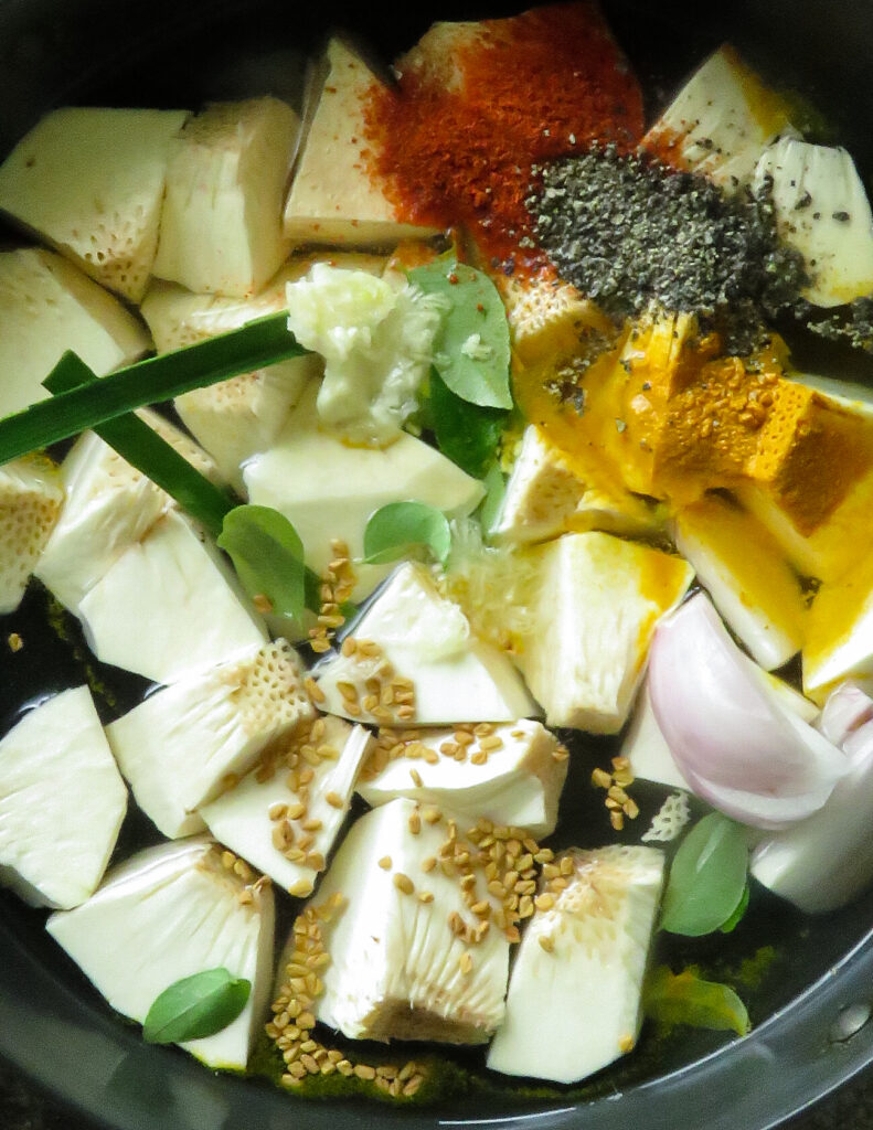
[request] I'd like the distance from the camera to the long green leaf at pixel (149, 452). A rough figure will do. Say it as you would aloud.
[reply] Twenty-eight centimetres
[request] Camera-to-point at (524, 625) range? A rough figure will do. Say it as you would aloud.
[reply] Twenty-nine centimetres
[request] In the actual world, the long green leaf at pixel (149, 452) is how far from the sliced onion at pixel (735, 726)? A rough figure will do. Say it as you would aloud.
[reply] Thirteen centimetres
